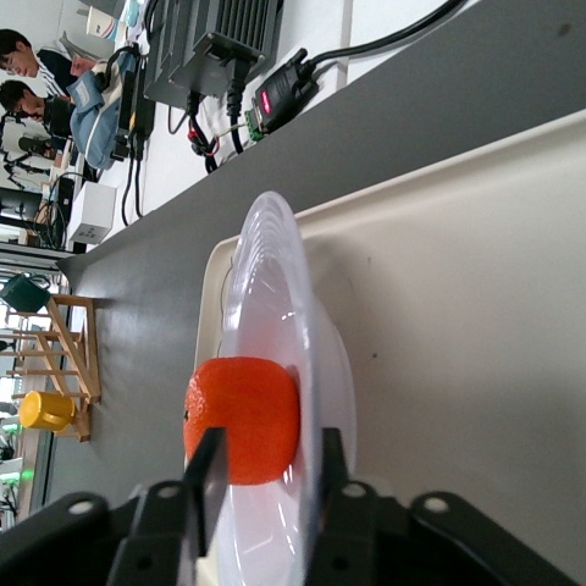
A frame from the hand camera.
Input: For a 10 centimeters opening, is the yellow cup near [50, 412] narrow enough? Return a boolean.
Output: true
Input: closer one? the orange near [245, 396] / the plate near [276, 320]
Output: the orange
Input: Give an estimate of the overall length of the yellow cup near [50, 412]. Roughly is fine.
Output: 10 centimeters
